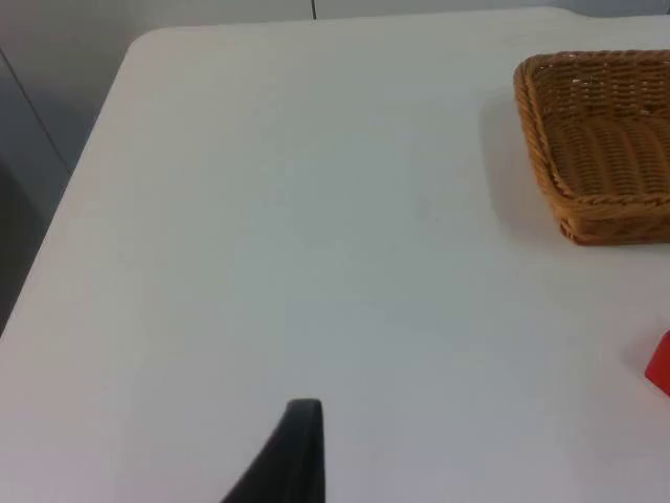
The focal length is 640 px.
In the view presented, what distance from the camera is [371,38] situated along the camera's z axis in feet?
2.400

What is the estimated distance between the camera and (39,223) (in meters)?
1.058

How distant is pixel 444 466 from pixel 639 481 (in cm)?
11.6

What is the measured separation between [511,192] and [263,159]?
9.05 inches

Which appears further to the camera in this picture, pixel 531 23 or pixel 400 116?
pixel 531 23

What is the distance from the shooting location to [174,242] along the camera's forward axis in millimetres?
547

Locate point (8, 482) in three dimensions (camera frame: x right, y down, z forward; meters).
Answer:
(-0.212, 0.141, 0.415)

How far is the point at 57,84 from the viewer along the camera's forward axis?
86.3 cm

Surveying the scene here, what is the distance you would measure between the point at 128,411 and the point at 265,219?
0.645 feet

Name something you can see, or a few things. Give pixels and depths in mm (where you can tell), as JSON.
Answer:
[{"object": "cube", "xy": [662, 361]}, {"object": "basket", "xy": [597, 199], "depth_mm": 470}]

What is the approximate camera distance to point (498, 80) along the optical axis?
0.661 meters

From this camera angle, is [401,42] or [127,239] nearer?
[127,239]

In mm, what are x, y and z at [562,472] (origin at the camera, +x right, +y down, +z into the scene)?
(137, 128, 397)

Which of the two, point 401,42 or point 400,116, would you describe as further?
point 401,42

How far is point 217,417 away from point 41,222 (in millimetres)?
759

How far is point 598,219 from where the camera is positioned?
471 millimetres

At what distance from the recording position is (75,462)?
421mm

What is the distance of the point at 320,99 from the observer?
66.4 centimetres
